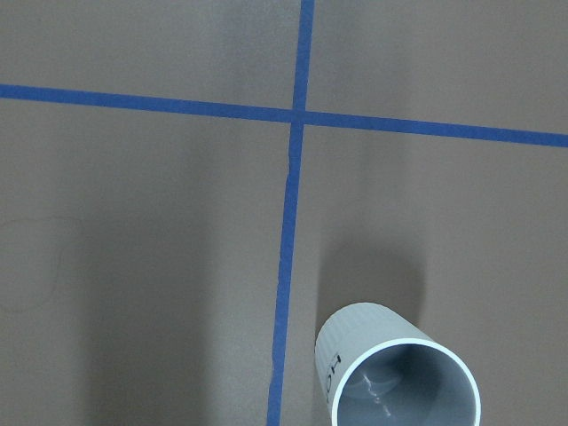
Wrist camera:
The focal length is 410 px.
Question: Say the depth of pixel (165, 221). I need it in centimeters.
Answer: 30.5 centimeters

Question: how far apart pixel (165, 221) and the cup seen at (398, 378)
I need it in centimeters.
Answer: 20.8 centimeters

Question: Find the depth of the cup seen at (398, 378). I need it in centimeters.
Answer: 30.2 centimeters

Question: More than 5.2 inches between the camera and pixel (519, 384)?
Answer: yes

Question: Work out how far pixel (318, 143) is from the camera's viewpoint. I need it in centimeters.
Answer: 31.0 centimeters

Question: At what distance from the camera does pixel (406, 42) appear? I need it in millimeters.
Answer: 311 millimeters

